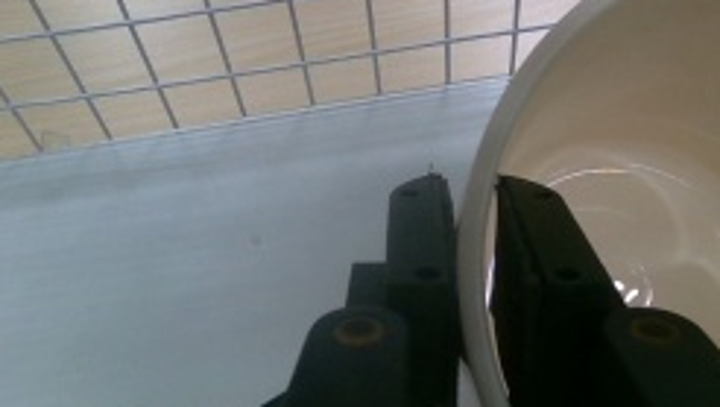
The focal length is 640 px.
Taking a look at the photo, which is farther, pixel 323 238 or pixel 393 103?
pixel 393 103

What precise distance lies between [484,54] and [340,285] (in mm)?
120

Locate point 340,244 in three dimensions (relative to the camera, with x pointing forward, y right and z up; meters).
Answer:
(0.194, -0.005, -0.012)

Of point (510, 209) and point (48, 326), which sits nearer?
point (510, 209)

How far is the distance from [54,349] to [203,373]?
0.148ft

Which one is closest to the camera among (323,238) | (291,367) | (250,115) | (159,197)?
(291,367)

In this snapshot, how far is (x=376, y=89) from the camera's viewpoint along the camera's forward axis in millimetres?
249

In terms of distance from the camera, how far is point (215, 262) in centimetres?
19.6

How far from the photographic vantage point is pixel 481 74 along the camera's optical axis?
244mm

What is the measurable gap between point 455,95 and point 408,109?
0.060 feet

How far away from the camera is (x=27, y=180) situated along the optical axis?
0.751 feet

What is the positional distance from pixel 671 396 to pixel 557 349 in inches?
0.70

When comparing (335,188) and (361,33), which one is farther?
(361,33)

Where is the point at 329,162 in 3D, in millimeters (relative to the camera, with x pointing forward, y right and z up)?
(216, -10, 14)

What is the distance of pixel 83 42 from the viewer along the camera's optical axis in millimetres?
297

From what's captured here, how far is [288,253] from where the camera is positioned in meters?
0.195

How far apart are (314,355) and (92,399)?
12.8cm

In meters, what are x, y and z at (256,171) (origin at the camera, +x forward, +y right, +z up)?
(0.218, -0.035, 0.011)

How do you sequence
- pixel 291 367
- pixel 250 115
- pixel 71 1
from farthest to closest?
pixel 71 1
pixel 250 115
pixel 291 367

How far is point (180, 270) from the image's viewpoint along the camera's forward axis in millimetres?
196

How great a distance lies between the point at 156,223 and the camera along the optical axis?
8.23 inches

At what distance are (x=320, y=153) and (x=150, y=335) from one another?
0.079m

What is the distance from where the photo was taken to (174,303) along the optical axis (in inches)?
7.43
